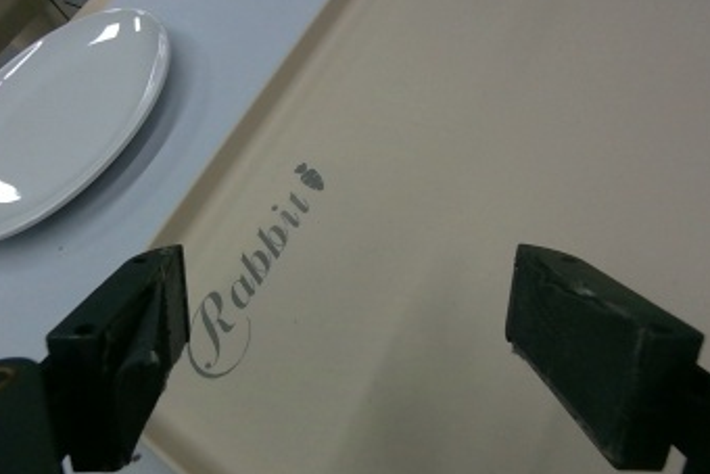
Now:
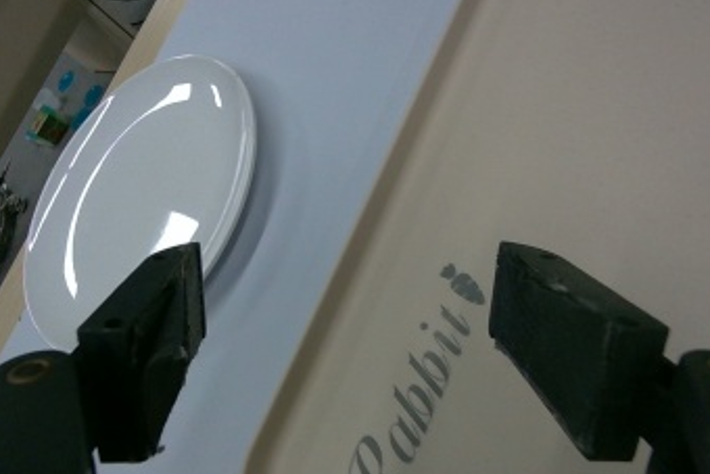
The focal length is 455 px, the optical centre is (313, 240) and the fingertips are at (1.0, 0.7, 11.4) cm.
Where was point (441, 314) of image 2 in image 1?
[290, 198]
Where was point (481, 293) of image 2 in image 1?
[322, 182]
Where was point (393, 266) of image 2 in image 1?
[259, 166]
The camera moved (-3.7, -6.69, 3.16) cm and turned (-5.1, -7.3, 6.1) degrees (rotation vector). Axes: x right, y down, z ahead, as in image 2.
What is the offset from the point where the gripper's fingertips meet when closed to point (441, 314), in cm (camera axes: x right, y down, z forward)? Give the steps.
Match in image 1: (290, 198)
Lens distortion: small
With the camera's turn undone = (290, 198) rotated by (5.1, 7.3, -6.1) degrees = (341, 156)
Parallax in y = 156 - 314 = -158 px
Pixels from centre = 156 - 240 = -84 px
Depth = (focal length · move down - pixels from centre · move ahead) / parallax = (455 · (-6.69) - (-84) · 3.16) / (-158) = (-3043.95 - (-265.44)) / (-158) = -2778.51 / (-158) = 17.6 cm
Right of the camera = (x - centre x) · depth / focal length = (441 - 313) · 17.6 / 455 = 5.0 cm
Down from the camera = (y - centre y) · depth / focal length = (314 - 240) · 17.6 / 455 = 2.9 cm
Offset = (right, down, depth) - fingertips = (5.0, 2.9, 17.6) - (1.0, 0.7, 11.4) = (4.0, 2.2, 6.2) cm
Between the fingers? no
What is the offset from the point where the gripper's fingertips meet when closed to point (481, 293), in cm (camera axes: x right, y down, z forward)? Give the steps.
Match in image 1: (322, 182)
Lens distortion: small
With the camera's turn undone = (322, 182) rotated by (5.1, 7.3, -6.1) degrees = (372, 136)
Parallax in y = 136 - 293 = -157 px
Pixels from centre = 136 - 240 = -104 px
Depth = (focal length · move down - pixels from centre · move ahead) / parallax = (455 · (-6.69) - (-104) · 3.16) / (-157) = (-3043.95 - (-328.64)) / (-157) = -2715.31 / (-157) = 17.3 cm
Right of the camera = (x - centre x) · depth / focal length = (481 - 313) · 17.3 / 455 = 6.4 cm
Down from the camera = (y - centre y) · depth / focal length = (293 - 240) · 17.3 / 455 = 2.0 cm
Offset = (right, down, depth) - fingertips = (6.4, 2.0, 17.3) - (1.0, 0.7, 11.4) = (5.4, 1.3, 5.9) cm
Between the fingers? no
